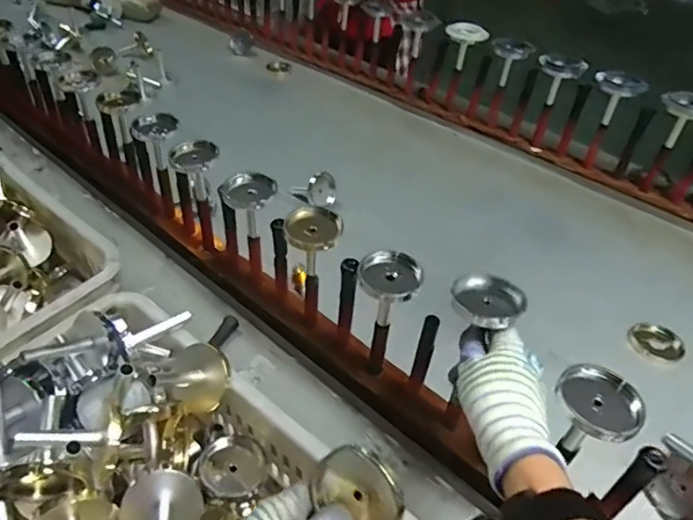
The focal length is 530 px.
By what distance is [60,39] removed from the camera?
4.818ft

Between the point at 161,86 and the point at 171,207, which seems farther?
the point at 161,86

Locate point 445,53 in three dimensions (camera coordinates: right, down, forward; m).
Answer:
(0.202, -0.426, 1.090)

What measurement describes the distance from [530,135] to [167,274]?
728 millimetres

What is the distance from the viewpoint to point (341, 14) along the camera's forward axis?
47.44 inches

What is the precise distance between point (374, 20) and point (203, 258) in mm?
701

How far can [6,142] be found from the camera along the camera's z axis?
3.590 ft

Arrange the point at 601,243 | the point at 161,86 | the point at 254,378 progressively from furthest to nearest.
the point at 161,86 > the point at 601,243 > the point at 254,378

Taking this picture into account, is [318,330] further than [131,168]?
No

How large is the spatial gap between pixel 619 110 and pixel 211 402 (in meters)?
0.822

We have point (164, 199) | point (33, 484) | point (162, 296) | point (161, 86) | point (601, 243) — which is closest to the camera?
point (33, 484)

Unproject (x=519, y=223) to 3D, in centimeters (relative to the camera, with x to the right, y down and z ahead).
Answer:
(30.5, -6.4, 95.7)

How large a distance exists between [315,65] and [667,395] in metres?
1.035

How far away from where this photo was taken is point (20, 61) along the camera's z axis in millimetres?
1012

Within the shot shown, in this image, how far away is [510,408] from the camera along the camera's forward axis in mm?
400

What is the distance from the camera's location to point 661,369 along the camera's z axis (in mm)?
711

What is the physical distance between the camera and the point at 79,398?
0.483 meters

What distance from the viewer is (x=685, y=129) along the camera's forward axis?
0.869 meters

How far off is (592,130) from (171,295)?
2.560ft

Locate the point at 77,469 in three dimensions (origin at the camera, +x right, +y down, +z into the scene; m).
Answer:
(-0.214, 0.166, 0.417)

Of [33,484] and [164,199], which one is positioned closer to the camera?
[33,484]

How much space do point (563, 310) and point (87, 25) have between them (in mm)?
1568

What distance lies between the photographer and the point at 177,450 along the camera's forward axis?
1.639 feet
